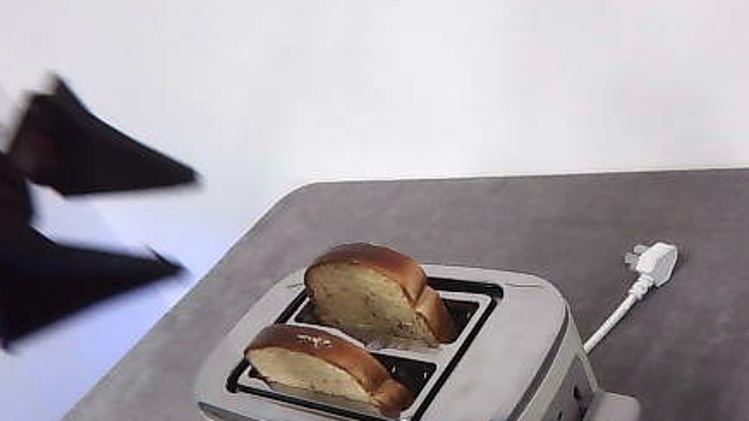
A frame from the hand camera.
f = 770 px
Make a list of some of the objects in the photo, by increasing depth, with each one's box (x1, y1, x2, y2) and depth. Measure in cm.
1. bread slice: [244, 325, 414, 416], 44.9 cm
2. bread slice: [304, 242, 457, 345], 49.8 cm
3. white power plug: [584, 242, 679, 354], 67.8 cm

